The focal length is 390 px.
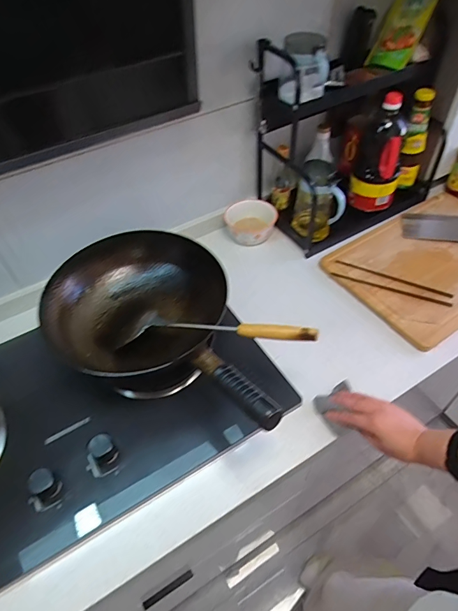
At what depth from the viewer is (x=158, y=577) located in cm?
86.1

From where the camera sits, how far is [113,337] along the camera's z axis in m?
0.719

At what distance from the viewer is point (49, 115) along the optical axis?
1.227m

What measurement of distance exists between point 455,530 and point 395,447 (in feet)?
3.102

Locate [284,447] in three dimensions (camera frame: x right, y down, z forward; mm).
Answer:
(93, 237, 658)

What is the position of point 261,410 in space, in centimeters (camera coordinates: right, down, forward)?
(3.9, 12.8, 48.1)

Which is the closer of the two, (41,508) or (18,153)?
(41,508)

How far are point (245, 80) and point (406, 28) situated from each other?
33.8 centimetres

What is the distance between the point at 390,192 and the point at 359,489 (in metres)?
0.949

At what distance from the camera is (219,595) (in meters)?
1.124

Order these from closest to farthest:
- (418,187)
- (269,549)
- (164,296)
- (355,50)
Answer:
(164,296) < (355,50) < (418,187) < (269,549)

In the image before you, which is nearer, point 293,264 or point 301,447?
point 301,447

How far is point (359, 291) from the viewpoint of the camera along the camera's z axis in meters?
0.837

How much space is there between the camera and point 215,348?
724mm

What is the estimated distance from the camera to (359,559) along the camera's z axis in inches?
49.33

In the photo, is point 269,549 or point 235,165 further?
point 269,549

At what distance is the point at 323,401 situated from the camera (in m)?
0.689

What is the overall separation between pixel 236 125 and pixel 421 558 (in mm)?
1383

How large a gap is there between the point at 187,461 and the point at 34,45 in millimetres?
1111

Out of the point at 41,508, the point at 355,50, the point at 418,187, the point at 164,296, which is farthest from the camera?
the point at 418,187

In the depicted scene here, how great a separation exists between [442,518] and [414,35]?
134.6 centimetres

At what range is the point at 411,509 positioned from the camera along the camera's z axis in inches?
50.26

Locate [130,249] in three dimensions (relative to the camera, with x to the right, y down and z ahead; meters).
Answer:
(-0.186, -0.107, 0.743)
